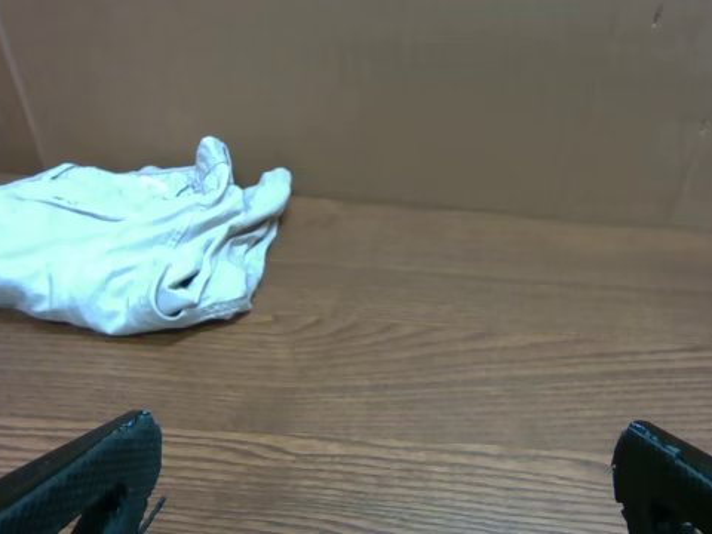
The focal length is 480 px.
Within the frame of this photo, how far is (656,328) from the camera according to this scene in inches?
16.12

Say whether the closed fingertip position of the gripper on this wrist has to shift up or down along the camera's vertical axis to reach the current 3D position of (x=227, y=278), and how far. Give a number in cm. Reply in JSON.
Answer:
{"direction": "up", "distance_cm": 2.5}

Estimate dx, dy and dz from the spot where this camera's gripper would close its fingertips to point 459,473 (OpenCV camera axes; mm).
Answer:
(55, 88, 184)

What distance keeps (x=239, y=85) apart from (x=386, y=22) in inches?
7.12

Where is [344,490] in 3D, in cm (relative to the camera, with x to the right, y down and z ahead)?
(-0.6, 12.5, 26.9)

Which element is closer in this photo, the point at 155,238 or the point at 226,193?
the point at 155,238

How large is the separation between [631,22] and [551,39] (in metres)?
0.084

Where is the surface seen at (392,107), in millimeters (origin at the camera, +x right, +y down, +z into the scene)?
(43, -185, 558)

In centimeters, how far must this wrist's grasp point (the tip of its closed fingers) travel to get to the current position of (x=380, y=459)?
20.9

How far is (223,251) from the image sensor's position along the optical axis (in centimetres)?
43.3

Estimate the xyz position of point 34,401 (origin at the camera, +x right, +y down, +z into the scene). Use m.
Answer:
(-0.203, 0.085, 0.318)

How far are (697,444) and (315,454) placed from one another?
25.1 cm

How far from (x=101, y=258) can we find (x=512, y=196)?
18.01 inches

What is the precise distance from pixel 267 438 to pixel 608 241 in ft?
1.527

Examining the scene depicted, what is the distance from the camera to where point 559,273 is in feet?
1.601

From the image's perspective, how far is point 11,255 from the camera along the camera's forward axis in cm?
38.7

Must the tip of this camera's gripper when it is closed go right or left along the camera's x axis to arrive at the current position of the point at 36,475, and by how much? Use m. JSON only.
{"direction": "left", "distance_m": 0.050}

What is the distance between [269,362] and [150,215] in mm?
199

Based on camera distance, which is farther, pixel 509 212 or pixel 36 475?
pixel 509 212

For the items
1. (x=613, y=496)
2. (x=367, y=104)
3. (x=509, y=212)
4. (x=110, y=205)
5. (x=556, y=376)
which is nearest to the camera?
(x=613, y=496)

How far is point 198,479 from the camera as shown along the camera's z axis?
273 millimetres

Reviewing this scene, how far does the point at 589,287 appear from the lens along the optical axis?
0.467 metres

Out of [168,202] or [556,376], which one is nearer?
[556,376]

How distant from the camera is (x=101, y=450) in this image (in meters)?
0.080

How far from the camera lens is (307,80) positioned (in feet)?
1.811

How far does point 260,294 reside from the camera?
0.433m

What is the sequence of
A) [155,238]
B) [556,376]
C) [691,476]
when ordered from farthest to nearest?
[155,238] → [556,376] → [691,476]
